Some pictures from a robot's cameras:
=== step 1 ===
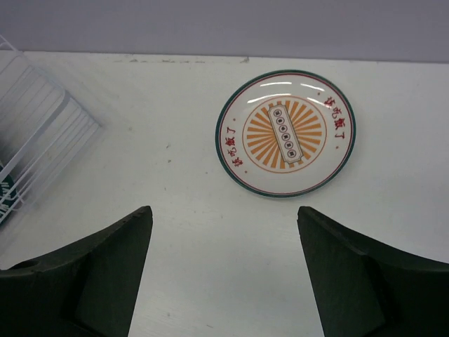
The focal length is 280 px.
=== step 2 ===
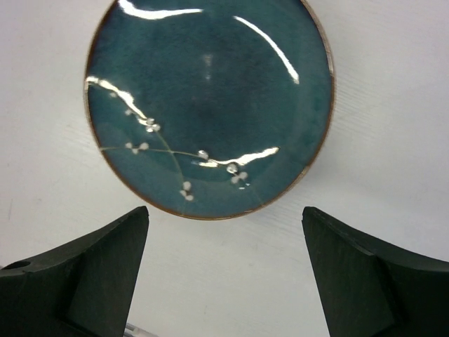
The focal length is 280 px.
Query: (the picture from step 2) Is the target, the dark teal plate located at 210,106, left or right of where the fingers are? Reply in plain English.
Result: Going by the photo, left.
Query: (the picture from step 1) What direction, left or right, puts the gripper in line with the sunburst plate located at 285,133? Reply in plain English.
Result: I'm going with right.
